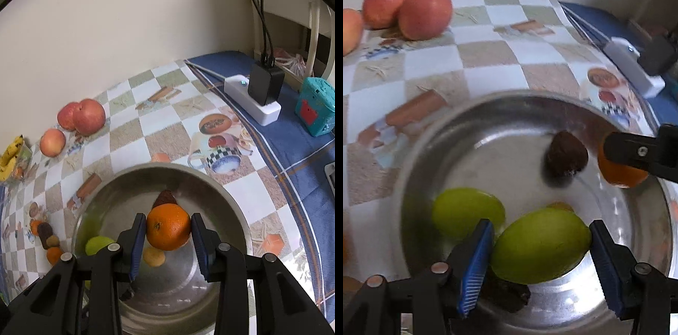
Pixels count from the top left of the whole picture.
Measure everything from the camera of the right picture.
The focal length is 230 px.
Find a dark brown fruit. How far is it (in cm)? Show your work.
Pixel: (566, 157)
Endpoints: (547, 148), (584, 168)
Apparent size = √((584 - 547)² + (168 - 148)²) = 42 px
True size ≈ 3.7 cm
Depth = focal length × true size / apparent size = 230 × 3.7 / 42 = 20.3 cm
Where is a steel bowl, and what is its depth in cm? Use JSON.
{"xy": [422, 155], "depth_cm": 15.0}
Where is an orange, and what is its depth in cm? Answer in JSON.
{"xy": [620, 172], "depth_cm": 13.7}
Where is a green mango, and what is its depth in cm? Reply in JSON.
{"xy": [540, 246], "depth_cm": 10.1}
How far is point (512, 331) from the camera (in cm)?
13.2
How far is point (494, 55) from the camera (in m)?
0.250
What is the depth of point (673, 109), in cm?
32.6
